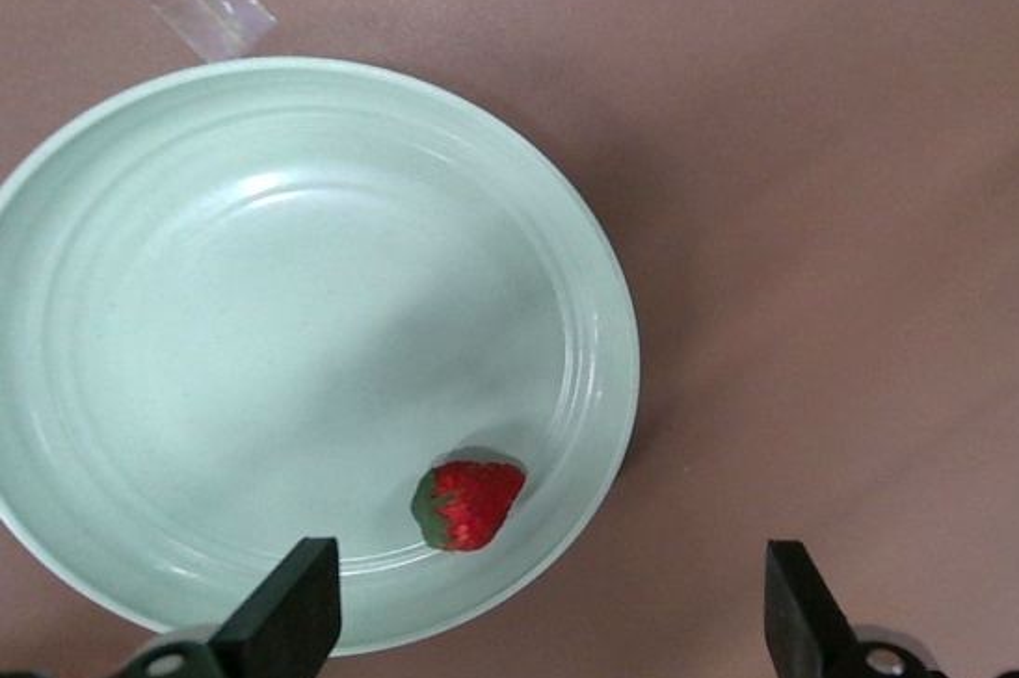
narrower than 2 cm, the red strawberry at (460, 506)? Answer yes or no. No
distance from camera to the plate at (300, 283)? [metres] Close to 0.230 m.
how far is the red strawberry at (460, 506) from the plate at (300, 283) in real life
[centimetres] Somewhere around 9.0 cm.
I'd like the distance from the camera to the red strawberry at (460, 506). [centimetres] Maybe 24.0 cm.
